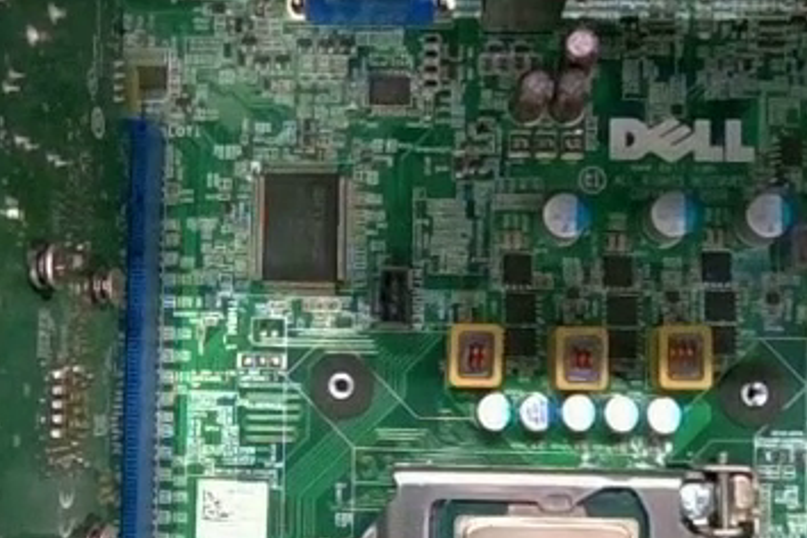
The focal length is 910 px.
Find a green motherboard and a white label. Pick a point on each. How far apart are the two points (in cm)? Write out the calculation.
Green motherboard: at (425, 272), depth ≈ 16.7 cm
White label: at (229, 502), depth ≈ 16.7 cm
Offset in the image plane ≈ 5.6 cm
Depth offset = 16.7 - 16.7 = 0.0 cm
Straight-line distance = √(offset in the image plane² + depth offset²) = √(5.6² + 0.0²) = 5.6 cm
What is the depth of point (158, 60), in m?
0.170
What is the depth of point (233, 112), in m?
0.169
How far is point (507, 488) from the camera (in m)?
0.161
